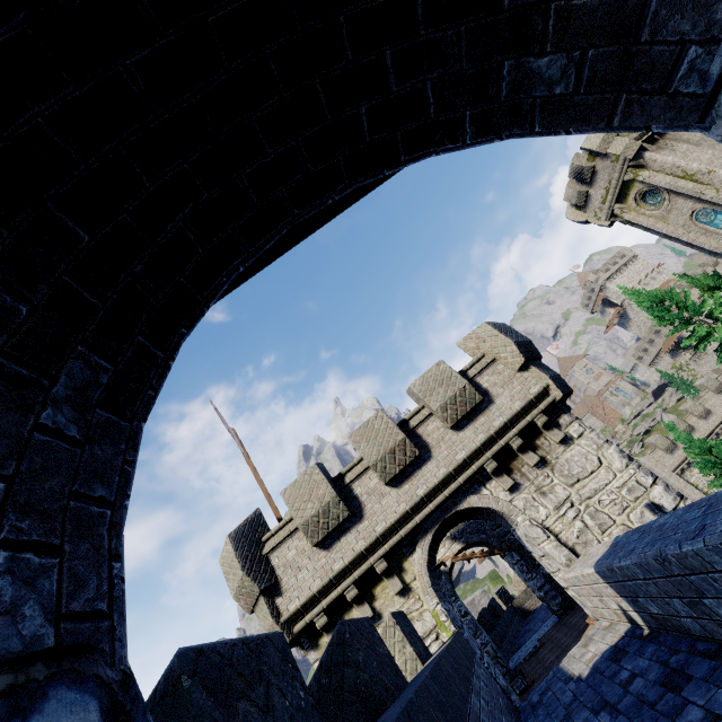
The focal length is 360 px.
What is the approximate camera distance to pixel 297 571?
9.85 metres

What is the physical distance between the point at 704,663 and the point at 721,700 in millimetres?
772

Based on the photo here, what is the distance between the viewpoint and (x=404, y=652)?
21.6 feet

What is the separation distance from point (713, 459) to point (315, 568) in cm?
2751

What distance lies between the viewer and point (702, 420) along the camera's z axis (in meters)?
41.5

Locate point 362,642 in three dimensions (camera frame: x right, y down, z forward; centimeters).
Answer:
(2, 361, 463)

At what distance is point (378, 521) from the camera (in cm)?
995

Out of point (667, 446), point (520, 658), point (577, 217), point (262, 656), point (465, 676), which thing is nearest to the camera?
point (262, 656)

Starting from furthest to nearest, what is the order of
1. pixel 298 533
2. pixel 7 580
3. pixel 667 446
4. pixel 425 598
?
pixel 667 446, pixel 298 533, pixel 425 598, pixel 7 580

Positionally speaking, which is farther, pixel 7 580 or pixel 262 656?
pixel 262 656

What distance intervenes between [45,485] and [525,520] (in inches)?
412

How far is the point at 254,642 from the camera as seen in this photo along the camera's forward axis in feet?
8.99

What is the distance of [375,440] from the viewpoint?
10680 millimetres

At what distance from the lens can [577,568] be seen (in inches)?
297

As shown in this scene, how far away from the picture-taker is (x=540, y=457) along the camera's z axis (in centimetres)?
1013

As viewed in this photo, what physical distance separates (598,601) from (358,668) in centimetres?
567

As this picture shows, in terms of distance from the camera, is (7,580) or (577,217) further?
(577,217)

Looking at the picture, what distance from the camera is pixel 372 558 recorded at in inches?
376

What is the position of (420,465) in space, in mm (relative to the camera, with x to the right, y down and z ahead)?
(1715, 3022, 10453)

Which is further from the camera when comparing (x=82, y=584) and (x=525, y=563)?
(x=525, y=563)

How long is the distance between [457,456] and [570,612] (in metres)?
9.33

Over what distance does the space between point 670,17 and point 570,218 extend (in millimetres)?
37559

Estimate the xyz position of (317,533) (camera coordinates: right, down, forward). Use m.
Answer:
(-1.19, 4.72, 9.90)
